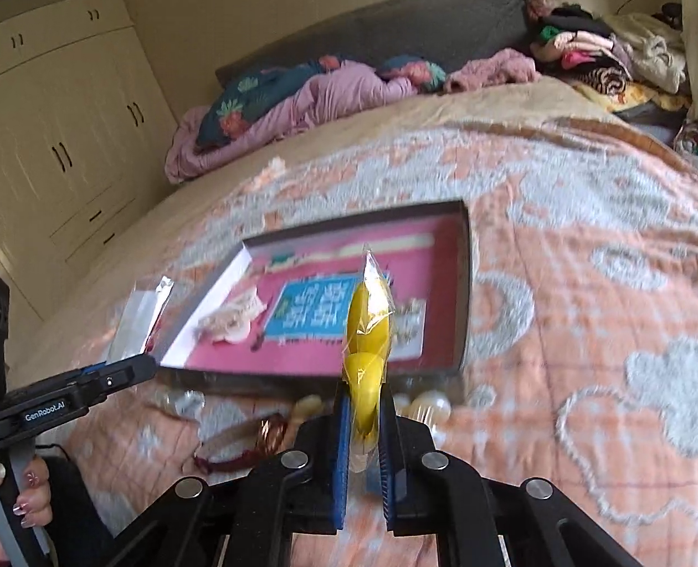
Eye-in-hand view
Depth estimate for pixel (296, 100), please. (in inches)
~56.1 inches

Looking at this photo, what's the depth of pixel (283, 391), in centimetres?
~24.6 centimetres

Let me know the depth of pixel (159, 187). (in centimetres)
~242.6 centimetres

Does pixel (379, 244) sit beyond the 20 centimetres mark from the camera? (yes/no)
yes

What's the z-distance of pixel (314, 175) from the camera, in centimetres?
~73.2 centimetres

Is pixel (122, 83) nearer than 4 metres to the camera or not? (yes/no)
yes

